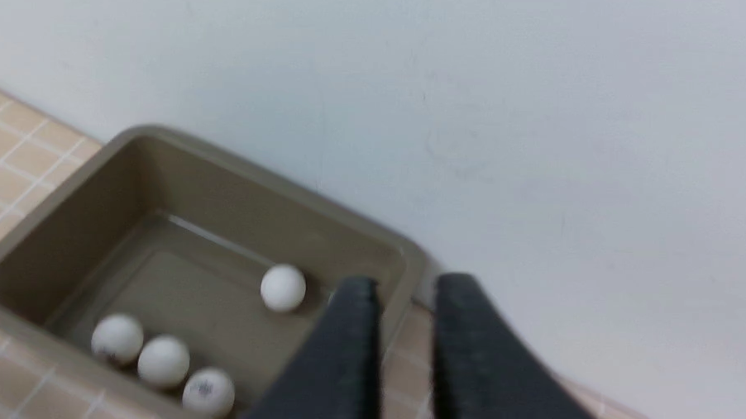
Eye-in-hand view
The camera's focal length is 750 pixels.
Q1. Is the smooth round white ball at (281, 281) small enough across to fit a 0.02 metres opening?
A1. no

Q2. What's the camera's distance to the smooth round white ball at (281, 281)?
A2. about 0.669 metres

Q3. From this vantage point, how far off is the smooth matte white ball at (120, 330)?
A3. about 0.612 metres

